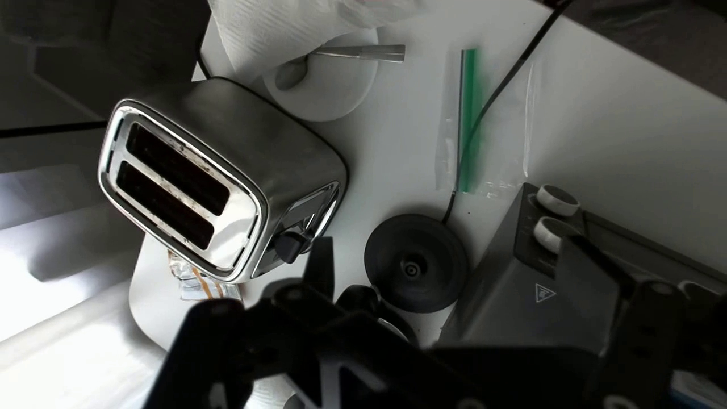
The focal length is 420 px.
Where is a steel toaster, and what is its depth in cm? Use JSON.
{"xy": [227, 159], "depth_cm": 41.9}
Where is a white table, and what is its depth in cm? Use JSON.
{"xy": [397, 153], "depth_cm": 53.7}
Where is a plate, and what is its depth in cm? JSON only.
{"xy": [334, 102], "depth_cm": 54.1}
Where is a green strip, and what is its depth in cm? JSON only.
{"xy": [470, 86], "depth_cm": 48.6}
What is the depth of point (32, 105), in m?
1.445
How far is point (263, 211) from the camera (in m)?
0.420
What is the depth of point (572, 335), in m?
0.329
